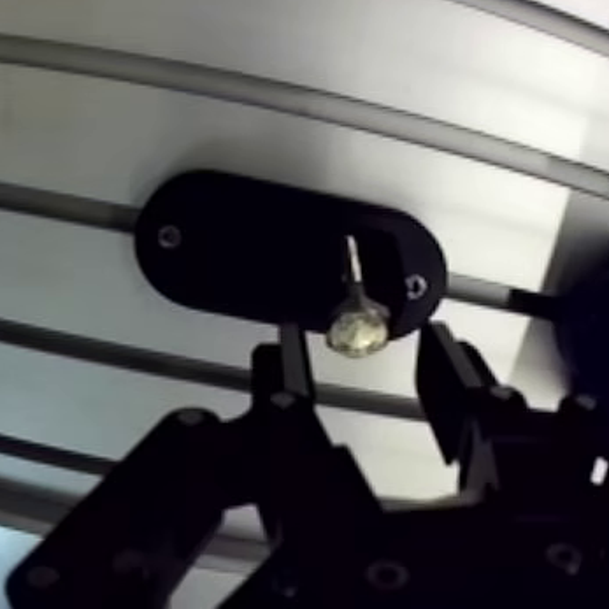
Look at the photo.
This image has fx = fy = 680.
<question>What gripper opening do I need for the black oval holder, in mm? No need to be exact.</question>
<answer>approx. 44 mm</answer>
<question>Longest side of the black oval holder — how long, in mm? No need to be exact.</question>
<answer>approx. 105 mm</answer>
